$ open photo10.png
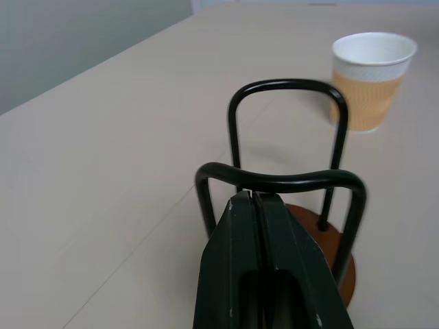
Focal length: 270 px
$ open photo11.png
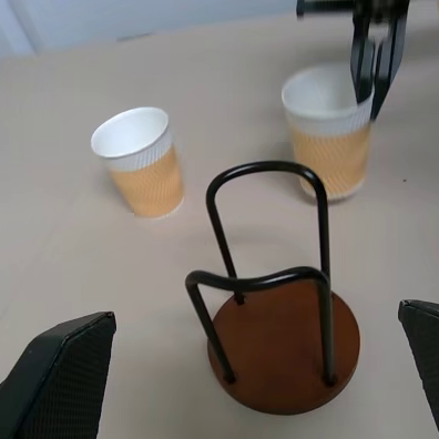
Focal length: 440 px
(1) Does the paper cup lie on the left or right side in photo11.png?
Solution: left
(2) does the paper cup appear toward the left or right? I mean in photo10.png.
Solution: right
